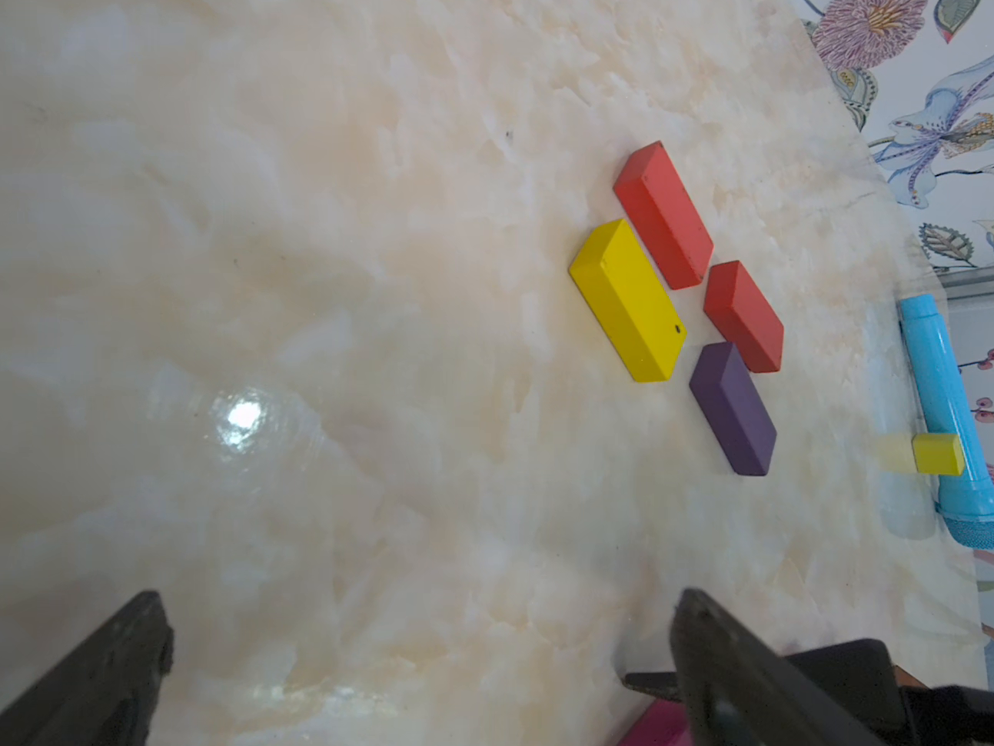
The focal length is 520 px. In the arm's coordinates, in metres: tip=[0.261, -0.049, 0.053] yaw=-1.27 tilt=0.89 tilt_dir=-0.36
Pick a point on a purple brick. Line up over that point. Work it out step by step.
Purple brick: at (735, 412)
Spot straight below the gripper: (316, 572)
Error right in the image: about 0.207 m
Error up in the image: about 0.042 m
Image right, in the arm's axes = (cos(yaw), sin(yaw)) = (cos(-1.27), sin(-1.27)) = (0.296, -0.955)
Image up, in the arm's axes = (-sin(yaw), cos(yaw)) = (0.955, 0.296)
Move = error right * image right + error up * image up = 0.207 * (0.296, -0.955) + 0.042 * (0.955, 0.296) = (0.101, -0.185) m
Goal = tip + move = (0.261, -0.049) + (0.101, -0.185) = (0.362, -0.234) m
Length of the move = sqrt(0.101^2 + (-0.185)^2) = 0.211 m
Lined up before moving (within 0.02 m)? 0.211 >= 0.02, so no
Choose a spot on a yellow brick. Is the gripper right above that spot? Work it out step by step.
Yellow brick: at (617, 281)
Spot straight below the gripper: (316, 572)
Error right in the image: about 0.116 m
Error up in the image: about 0.088 m
Image right, in the arm's axes = (cos(yaw), sin(yaw)) = (cos(-1.27), sin(-1.27)) = (0.296, -0.955)
Image up, in the arm's axes = (-sin(yaw), cos(yaw)) = (0.955, 0.296)
Move = error right * image right + error up * image up = 0.116 * (0.296, -0.955) + 0.088 * (0.955, 0.296) = (0.118, -0.085) m
Goal = tip + move = (0.261, -0.049) + (0.118, -0.085) = (0.379, -0.134) m
Length of the move = sqrt(0.118^2 + (-0.085)^2) = 0.145 m
Lined up (within 0.02 m)? 0.145 >= 0.02, so no
